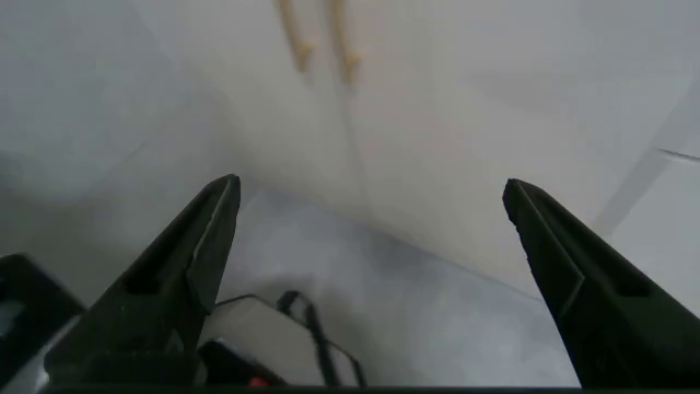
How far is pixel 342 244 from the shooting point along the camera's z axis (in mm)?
947

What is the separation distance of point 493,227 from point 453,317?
240mm

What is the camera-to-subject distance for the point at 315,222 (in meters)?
1.006

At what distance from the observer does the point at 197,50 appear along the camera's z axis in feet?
2.240

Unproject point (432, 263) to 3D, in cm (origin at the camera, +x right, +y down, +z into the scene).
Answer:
(20.1, 16.3, 86.1)

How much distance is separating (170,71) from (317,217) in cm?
50.8

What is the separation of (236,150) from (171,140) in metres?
0.174

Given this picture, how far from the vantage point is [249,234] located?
102.8 centimetres

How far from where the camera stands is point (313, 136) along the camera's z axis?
0.724m

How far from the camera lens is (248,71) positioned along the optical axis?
0.660 meters

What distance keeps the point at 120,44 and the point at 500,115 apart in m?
0.702

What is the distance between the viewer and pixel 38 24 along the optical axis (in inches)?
22.71

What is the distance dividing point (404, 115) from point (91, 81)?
1.912 ft

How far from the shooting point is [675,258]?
0.506m

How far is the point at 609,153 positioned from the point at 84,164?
873 mm

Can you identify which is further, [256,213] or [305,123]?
[256,213]

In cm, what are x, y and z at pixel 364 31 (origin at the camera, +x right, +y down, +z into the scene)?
(2.0, -21.0, 45.7)

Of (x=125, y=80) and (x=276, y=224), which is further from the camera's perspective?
(x=276, y=224)

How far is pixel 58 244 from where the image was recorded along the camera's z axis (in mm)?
712

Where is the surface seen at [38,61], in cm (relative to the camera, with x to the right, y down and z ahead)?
(-51.4, -22.1, 59.1)
